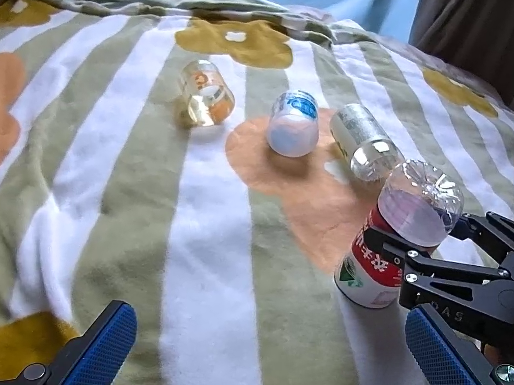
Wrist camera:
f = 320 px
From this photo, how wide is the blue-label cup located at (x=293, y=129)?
5.7cm
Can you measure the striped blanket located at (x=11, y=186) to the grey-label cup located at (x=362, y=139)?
38.8cm
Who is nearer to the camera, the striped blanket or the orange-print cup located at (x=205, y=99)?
The striped blanket
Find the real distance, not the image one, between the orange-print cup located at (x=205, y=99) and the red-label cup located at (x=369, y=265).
27.2cm
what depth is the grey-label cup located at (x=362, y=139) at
35.7cm
